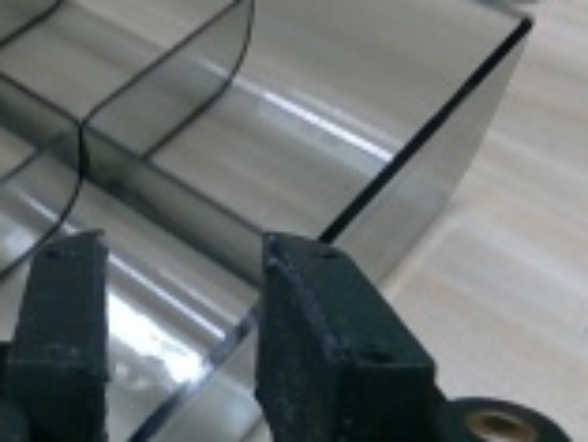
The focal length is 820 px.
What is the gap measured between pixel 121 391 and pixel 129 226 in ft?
0.13

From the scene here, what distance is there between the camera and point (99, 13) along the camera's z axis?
22.5cm

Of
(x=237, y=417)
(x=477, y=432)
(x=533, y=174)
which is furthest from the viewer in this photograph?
(x=533, y=174)

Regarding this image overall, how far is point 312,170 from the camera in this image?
194mm

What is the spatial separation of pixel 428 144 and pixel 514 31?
0.106ft

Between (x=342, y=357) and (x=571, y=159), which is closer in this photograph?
(x=342, y=357)

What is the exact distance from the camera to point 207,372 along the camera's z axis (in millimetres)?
93

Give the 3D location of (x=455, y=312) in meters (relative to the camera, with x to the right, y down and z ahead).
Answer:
(0.031, 0.019, 0.174)

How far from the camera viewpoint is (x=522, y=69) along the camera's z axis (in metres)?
0.23

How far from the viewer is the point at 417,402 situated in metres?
0.07

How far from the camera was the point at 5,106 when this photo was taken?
0.576ft

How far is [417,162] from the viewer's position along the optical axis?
144mm

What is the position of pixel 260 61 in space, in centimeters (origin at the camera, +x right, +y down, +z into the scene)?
(-0.9, -4.0, 20.7)

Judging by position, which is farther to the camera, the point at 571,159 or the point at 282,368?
the point at 571,159

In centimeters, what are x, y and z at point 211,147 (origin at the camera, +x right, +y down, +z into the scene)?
(-2.0, -1.7, 19.5)

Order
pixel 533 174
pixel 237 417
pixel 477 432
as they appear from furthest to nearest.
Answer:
1. pixel 533 174
2. pixel 237 417
3. pixel 477 432

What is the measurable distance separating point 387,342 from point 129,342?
0.297 ft

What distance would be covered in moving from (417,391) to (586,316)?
0.11m

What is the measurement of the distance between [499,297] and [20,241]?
0.329 feet

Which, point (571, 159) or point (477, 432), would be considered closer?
point (477, 432)

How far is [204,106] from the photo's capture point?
20.3cm

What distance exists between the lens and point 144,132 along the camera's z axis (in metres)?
0.19
